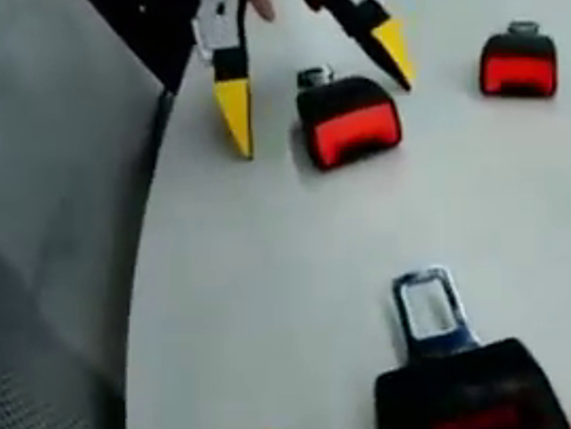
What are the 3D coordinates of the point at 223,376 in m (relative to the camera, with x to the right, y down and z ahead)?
(-0.027, 0.061, 0.166)

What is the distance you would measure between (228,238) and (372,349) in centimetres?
10.3

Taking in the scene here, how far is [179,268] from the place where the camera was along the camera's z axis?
0.22 metres

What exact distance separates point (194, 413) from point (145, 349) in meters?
0.05

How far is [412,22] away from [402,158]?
0.26m

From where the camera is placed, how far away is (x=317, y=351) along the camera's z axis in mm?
160

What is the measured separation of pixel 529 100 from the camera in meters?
0.24

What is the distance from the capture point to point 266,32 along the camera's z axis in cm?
52.4

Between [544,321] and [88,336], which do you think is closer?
[544,321]

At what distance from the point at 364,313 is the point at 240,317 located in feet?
0.17

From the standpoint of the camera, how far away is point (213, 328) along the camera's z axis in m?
0.19

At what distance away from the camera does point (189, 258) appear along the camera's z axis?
0.746ft

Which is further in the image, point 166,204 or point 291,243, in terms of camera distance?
point 166,204

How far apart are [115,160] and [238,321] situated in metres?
0.21

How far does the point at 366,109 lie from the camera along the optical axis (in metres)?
0.23

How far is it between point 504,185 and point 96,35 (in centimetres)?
39.2

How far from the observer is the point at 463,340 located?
5.19 inches

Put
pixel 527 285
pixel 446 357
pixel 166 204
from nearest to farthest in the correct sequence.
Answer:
1. pixel 446 357
2. pixel 527 285
3. pixel 166 204

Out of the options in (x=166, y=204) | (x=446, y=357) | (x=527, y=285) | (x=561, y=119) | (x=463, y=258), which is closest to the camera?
(x=446, y=357)

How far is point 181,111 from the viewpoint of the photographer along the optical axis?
39.4cm

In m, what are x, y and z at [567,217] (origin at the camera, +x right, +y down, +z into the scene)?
(0.119, 0.000, 0.165)

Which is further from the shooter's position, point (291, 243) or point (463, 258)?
point (291, 243)

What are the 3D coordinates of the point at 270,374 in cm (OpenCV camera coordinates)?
(-0.8, 5.8, 15.9)
